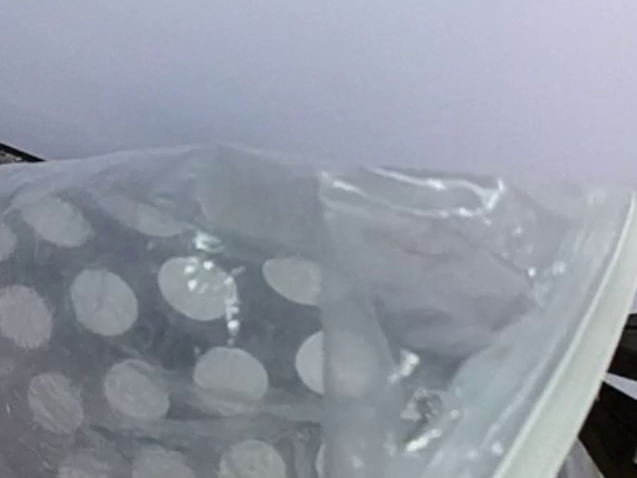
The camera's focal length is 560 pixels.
Camera-to-surface at column 626, row 8 range, in centimetres? Tell me briefly.
Estimated at 55.3 cm.
Distance of the surface at column 67, row 154 from the lens, in centimetres? Tell me briefly.
54.7 cm.
Is distance camera to the surface at column 38, row 67 smaller than 20 cm? True or false?
False
How far is the surface at column 102, row 70 away from the surface at column 358, row 118, in centimetres? Tell me briefly.
I get 27.1 cm.
